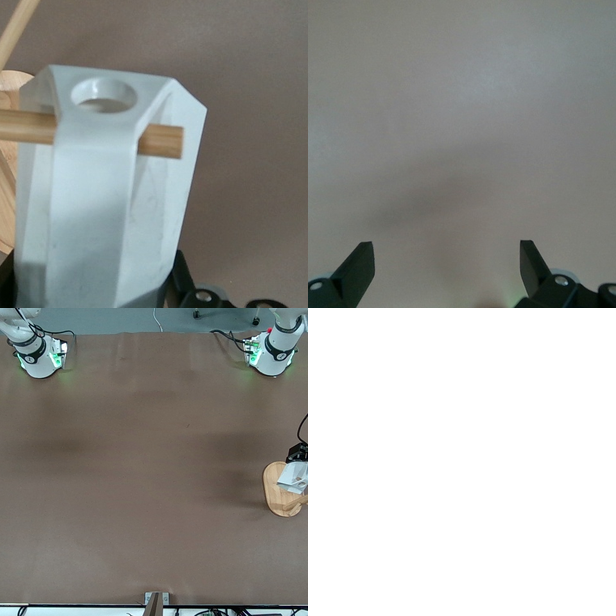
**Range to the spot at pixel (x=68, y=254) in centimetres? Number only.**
9

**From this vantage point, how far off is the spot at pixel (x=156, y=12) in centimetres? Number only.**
37

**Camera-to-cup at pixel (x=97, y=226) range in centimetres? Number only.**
8

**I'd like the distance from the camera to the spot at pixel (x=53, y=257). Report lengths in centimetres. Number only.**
9

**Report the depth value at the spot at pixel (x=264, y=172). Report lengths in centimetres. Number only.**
46

